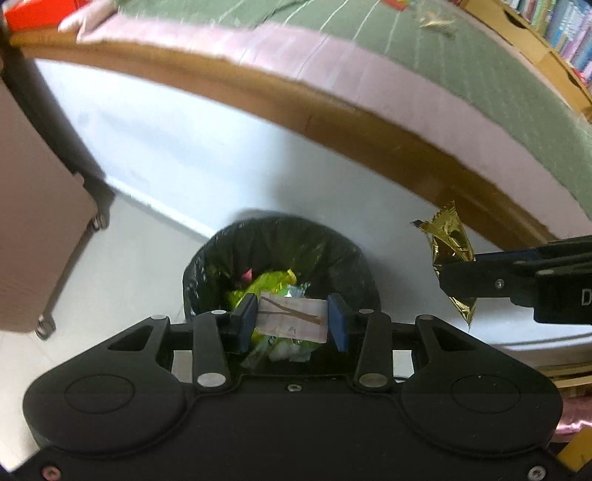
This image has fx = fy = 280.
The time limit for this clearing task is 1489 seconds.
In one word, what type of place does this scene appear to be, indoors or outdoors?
Indoors
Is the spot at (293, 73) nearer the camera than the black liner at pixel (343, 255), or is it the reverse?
the spot at (293, 73)
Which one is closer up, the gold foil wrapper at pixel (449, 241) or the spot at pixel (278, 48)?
the gold foil wrapper
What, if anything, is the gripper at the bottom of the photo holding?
The gripper appears to be holding a pale, flat, wrapper-like item between its jaws.
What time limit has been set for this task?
The time limit set for this task is 1489 seconds.
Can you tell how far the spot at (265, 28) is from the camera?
about 18.0 cm
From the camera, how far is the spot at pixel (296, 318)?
about 13.7 cm
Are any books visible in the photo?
Yes, in the upper right.
